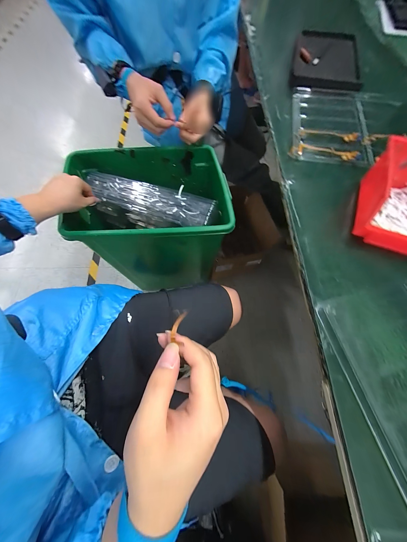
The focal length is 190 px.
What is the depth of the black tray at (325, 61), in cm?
47.4
